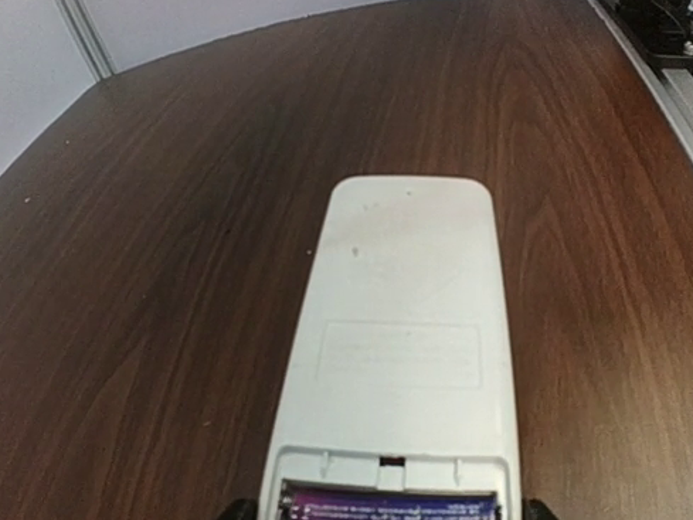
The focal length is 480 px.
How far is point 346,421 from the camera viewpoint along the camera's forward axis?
0.10 m

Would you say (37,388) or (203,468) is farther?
(37,388)

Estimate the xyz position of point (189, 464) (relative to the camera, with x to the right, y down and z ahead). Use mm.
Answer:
(-60, 76, 162)

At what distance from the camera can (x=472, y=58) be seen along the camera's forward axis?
1.106ft

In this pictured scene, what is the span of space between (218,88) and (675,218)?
1.319 feet

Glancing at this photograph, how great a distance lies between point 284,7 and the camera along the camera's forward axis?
59.2cm

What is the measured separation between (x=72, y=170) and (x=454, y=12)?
0.41 metres

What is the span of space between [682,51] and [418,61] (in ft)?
0.67

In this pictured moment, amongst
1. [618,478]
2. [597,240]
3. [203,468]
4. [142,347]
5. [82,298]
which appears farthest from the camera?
[82,298]

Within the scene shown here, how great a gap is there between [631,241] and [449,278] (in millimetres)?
108

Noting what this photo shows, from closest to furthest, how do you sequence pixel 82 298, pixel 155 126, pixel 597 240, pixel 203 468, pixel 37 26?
pixel 203 468 < pixel 597 240 < pixel 82 298 < pixel 155 126 < pixel 37 26

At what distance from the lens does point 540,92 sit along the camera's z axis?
278 mm

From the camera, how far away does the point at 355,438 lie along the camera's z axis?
3.76 inches

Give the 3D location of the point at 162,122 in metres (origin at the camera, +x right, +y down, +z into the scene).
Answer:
(-0.175, -0.130, 0.418)

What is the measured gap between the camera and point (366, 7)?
1.673 ft

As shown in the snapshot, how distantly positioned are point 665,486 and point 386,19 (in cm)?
48.1

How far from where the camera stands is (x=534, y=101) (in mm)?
272

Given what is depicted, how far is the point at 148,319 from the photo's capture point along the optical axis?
0.23 meters

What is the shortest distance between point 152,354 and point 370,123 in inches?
7.56

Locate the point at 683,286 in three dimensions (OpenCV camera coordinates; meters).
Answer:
(0.131, 0.009, 0.154)

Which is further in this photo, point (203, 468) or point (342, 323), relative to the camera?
point (203, 468)

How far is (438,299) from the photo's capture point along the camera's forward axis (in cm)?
11.9

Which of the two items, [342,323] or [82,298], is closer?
[342,323]
